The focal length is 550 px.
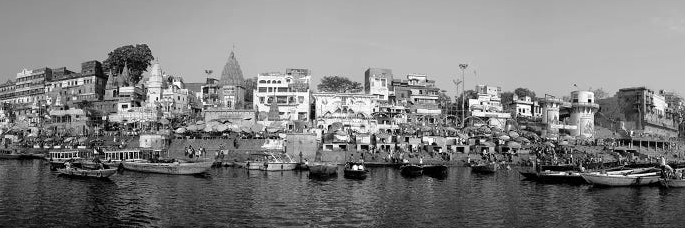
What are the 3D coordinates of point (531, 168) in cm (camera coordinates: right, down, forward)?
(1833, 528, 5338)

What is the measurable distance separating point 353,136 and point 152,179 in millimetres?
26624

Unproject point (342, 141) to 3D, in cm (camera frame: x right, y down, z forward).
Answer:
(0, 298, 5979)

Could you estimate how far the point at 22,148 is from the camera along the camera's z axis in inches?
2754

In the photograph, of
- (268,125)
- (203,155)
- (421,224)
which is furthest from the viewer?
(268,125)

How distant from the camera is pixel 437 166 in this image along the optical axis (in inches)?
1763

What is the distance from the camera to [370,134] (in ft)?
205

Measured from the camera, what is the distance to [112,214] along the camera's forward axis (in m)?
24.5

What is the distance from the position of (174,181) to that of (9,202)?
12.1 meters

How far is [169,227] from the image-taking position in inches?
855

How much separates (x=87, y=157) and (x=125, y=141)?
8.22 meters

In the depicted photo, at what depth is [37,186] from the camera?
34.2 meters

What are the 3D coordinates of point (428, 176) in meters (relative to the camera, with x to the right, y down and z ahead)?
(7.06, 5.13, 45.19)

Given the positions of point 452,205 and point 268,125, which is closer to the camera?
point 452,205

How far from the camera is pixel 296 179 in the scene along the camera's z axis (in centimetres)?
4085

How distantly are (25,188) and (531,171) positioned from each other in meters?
35.9

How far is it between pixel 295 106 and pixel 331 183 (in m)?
35.1

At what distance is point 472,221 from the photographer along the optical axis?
24.2m

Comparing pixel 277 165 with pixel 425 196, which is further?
pixel 277 165

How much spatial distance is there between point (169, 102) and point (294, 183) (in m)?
46.0

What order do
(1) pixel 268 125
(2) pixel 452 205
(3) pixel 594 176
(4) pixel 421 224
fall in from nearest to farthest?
(4) pixel 421 224
(2) pixel 452 205
(3) pixel 594 176
(1) pixel 268 125

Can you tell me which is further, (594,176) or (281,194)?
(594,176)

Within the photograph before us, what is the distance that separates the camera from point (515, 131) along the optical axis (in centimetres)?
6968
